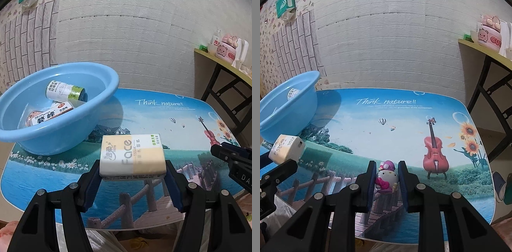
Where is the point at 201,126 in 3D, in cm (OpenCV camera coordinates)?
(20.0, 0.0, 27.3)

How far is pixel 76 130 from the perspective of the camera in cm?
13.9

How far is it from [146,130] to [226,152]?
0.158 m

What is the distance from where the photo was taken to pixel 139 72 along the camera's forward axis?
732 millimetres

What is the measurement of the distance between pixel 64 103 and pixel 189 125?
28.0cm

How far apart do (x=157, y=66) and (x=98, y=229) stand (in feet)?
2.710

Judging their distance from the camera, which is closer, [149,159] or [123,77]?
[149,159]

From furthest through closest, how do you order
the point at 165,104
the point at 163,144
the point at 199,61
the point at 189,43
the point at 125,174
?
the point at 199,61 → the point at 189,43 → the point at 165,104 → the point at 163,144 → the point at 125,174

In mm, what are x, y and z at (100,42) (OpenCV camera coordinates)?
(-162, -507, 579)

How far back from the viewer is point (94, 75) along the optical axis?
246 mm

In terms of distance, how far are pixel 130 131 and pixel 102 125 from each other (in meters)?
0.057

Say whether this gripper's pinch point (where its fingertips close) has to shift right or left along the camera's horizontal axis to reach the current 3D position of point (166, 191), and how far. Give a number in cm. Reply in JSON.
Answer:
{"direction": "right", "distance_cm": 5.0}

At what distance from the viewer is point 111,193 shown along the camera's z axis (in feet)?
0.467

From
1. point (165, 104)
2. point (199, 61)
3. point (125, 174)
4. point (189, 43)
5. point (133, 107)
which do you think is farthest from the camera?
point (199, 61)

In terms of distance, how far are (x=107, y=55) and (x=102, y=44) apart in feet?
0.276

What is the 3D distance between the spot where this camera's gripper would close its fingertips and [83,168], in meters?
0.085

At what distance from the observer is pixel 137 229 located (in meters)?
0.109

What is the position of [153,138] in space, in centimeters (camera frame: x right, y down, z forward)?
(2.9, 1.3, 12.1)

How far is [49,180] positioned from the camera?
0.460 feet

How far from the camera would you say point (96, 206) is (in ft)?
0.415

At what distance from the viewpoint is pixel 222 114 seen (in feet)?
3.160

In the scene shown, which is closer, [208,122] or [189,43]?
[208,122]

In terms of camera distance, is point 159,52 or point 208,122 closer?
point 208,122

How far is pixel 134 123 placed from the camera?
0.252 metres

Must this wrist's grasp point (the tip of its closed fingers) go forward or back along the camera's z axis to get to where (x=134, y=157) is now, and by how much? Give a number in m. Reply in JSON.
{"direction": "back", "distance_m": 0.021}

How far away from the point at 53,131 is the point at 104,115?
166mm

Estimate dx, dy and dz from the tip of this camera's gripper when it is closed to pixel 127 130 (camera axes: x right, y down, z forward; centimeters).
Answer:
(-0.5, -3.1, 10.5)
